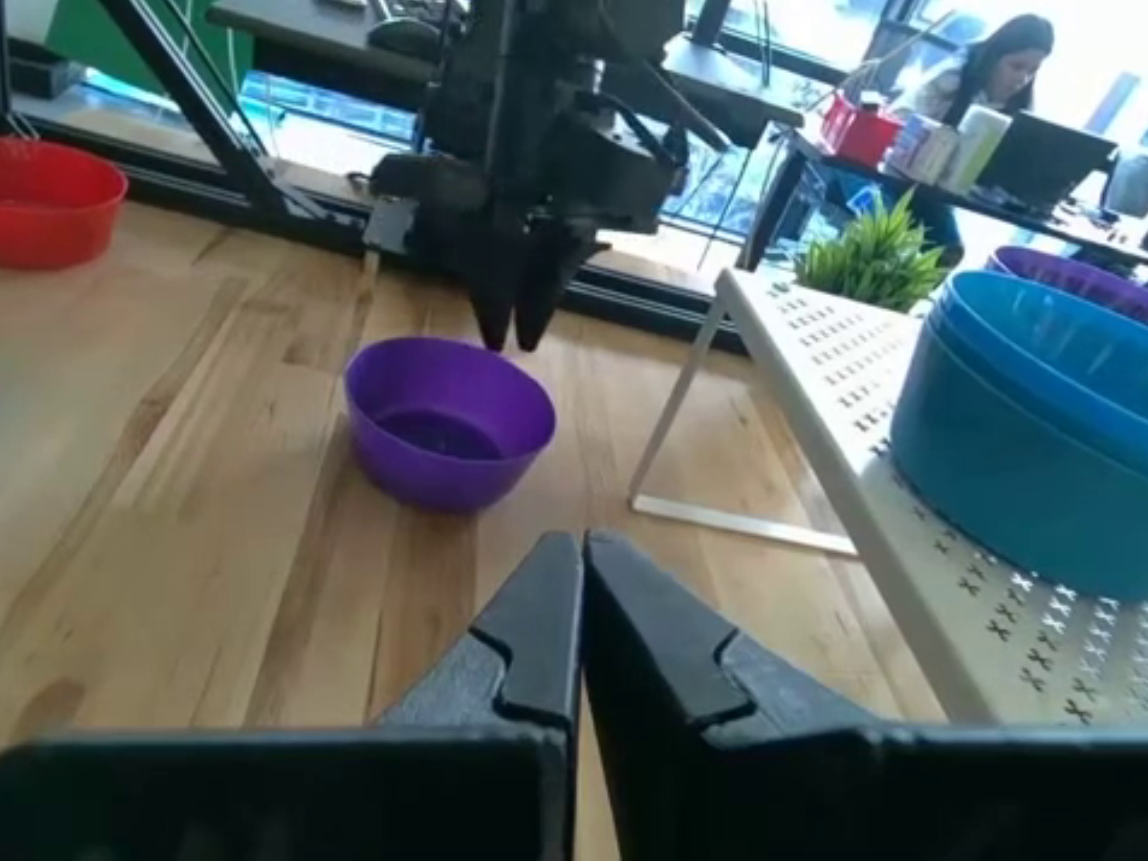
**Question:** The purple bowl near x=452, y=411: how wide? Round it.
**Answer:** 4 inches.

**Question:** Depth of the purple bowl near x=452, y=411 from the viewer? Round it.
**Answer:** 19 inches.

